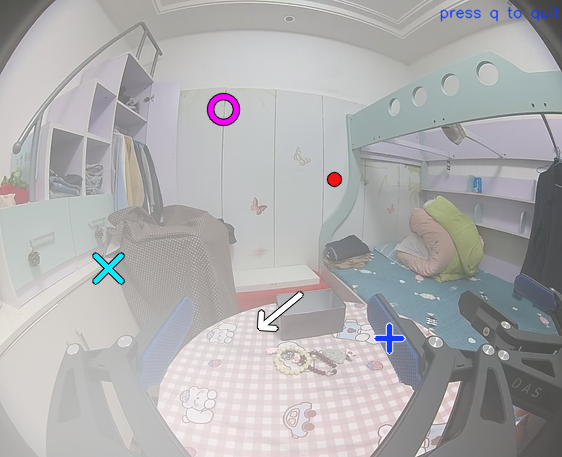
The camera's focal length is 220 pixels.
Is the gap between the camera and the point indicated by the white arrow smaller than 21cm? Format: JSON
{"value": false}
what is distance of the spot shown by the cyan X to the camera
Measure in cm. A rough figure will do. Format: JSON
{"value_cm": 72}
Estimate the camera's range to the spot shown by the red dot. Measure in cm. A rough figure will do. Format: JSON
{"value_cm": 175}
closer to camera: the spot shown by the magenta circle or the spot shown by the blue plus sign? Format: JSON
{"value": "spot shown by the blue plus sign"}
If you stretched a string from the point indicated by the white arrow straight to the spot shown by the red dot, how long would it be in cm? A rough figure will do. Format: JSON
{"value_cm": 153}
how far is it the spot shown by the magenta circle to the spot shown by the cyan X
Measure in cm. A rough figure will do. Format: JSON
{"value_cm": 139}
